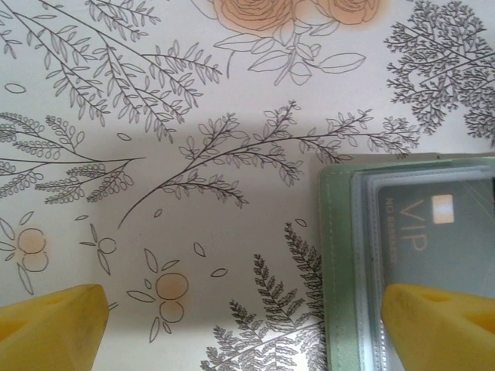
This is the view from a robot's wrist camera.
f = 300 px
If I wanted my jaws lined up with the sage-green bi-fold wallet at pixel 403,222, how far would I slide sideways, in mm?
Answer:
57 mm to the right.
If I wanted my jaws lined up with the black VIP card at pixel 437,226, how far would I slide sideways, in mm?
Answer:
71 mm to the right.
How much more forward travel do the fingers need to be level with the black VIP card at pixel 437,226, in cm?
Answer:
2.9 cm.
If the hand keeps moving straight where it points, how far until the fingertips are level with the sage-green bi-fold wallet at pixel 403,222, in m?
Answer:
0.029 m.
